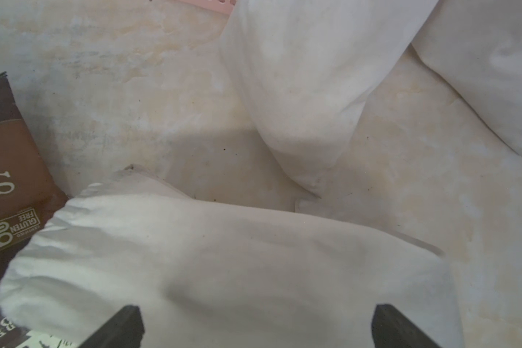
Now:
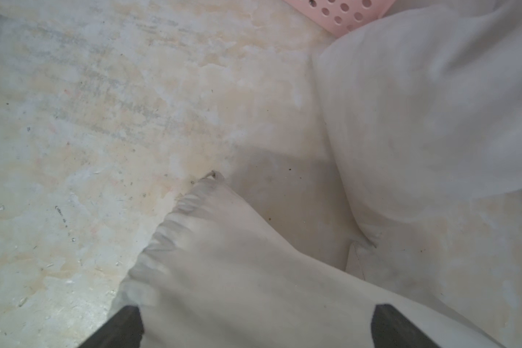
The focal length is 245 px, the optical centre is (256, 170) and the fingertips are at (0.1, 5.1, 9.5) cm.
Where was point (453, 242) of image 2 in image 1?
[398, 172]
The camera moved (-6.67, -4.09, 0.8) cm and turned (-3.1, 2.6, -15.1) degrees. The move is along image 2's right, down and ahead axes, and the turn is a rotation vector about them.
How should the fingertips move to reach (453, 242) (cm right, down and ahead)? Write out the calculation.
Match in image 1: (398, 172)
Lens distortion: small
Without the rotation = (398, 172) rotated by (3.1, -2.6, 15.1) degrees = (380, 194)
Parallax in x = 380 - 453 = -73 px
Pixels from centre = 380 - 256 = 124 px
Depth = (focal length · move right - pixels from centre · move ahead) / parallax = (245 · (-6.67) - 124 · 0.8) / (-73) = (-1634.15 - 99.2) / (-73) = -1733.35 / (-73) = 23.7 cm
Right of the camera ≈ 19.2 cm
Down from the camera ≈ 6.5 cm
From the fingertips = (right, down, depth) - fingertips = (19.2, 6.5, 23.7) - (0.1, 5.1, 9.5) = (19.1, 1.4, 14.2) cm
Between the fingers? no
